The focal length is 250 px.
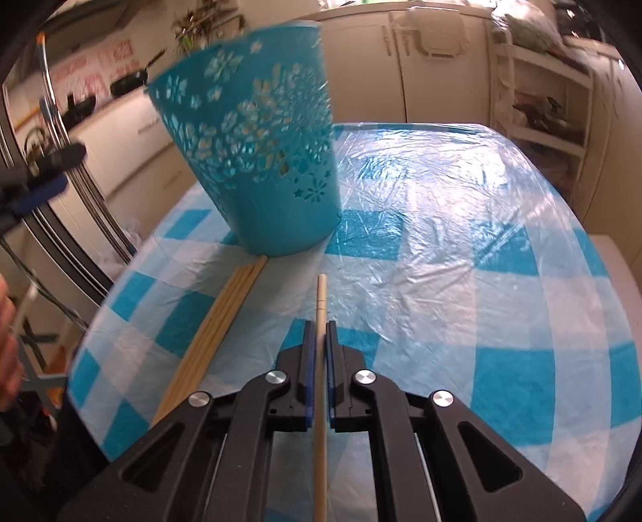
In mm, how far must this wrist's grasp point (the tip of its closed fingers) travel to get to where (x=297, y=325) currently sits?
26

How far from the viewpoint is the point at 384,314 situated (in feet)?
0.47

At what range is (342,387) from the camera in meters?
0.08

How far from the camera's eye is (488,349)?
0.11 meters

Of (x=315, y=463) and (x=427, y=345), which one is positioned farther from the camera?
(x=427, y=345)

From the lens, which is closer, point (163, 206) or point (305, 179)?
point (305, 179)

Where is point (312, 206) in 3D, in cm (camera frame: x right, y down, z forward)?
(-0.6, -4.4, 17.0)

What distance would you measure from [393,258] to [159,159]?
129.4cm

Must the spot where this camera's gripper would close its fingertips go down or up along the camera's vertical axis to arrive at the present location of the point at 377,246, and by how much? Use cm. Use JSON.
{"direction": "up", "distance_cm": 5.3}

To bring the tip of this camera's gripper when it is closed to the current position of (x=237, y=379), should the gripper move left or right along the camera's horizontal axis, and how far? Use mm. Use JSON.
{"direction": "left", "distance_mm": 51}

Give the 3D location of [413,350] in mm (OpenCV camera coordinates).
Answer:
(50, 44, 122)

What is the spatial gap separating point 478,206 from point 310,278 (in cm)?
16.1

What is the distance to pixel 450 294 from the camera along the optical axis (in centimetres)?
13.8

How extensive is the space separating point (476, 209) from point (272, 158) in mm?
173

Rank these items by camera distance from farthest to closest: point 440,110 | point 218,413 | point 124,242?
point 440,110, point 124,242, point 218,413

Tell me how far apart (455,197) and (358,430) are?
0.21 m

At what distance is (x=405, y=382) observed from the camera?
0.11 meters

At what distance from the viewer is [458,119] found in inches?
30.00

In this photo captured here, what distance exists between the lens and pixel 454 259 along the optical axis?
155 millimetres

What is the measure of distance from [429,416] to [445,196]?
7.70 inches

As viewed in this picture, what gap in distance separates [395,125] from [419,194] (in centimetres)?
20.3

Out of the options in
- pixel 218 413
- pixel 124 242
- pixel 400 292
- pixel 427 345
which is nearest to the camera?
pixel 218 413

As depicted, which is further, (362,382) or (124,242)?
(124,242)

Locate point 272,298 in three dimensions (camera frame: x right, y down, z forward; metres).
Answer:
(-0.034, 0.020, 0.169)

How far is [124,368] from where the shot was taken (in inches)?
5.81

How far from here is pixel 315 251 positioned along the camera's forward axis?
0.627 ft

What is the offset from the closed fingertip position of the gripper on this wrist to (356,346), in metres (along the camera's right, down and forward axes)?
(0.018, 0.007, 0.003)
